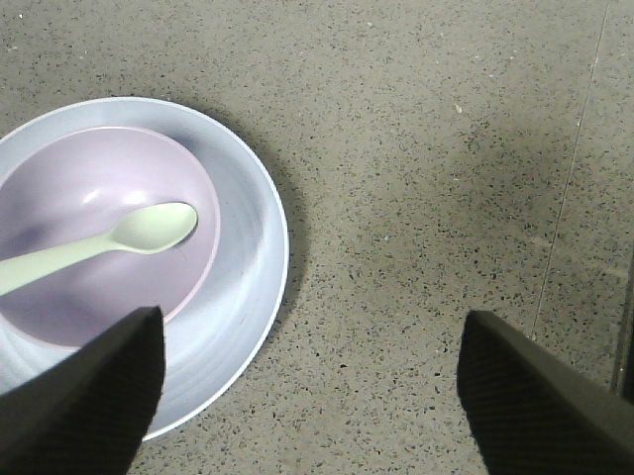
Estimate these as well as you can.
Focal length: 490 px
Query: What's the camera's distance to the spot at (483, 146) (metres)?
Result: Around 0.374 m
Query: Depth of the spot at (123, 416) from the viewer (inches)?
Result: Around 3.5 in
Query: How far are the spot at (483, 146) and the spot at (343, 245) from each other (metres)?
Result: Around 0.134 m
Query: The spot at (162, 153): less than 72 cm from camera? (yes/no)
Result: Yes
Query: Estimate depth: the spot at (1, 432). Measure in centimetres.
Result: Around 6.7 cm
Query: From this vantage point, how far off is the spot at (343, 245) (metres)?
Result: Around 0.344 m
